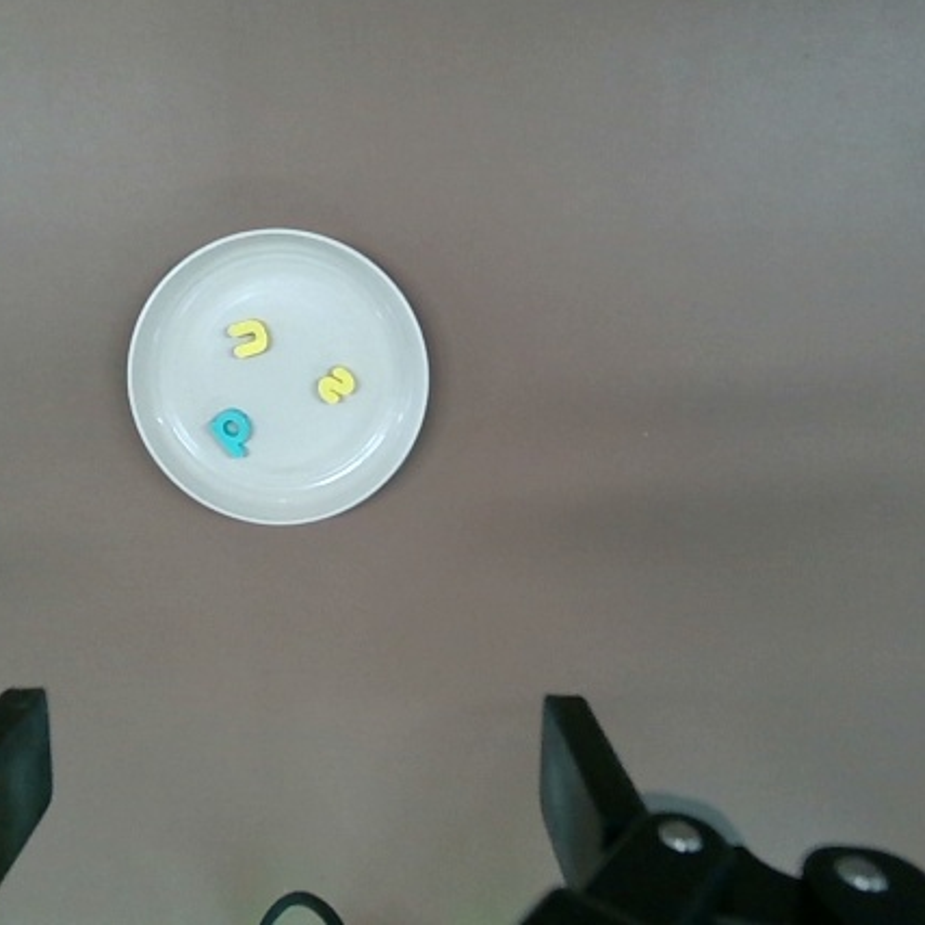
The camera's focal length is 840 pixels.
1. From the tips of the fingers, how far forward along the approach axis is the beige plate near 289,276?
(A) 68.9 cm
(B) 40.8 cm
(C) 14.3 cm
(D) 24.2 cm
(B) 40.8 cm
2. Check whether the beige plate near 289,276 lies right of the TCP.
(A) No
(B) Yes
(A) No
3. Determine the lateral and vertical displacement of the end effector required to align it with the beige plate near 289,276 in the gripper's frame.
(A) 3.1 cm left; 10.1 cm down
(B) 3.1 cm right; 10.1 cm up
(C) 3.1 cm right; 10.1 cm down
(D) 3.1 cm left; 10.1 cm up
(D) 3.1 cm left; 10.1 cm up
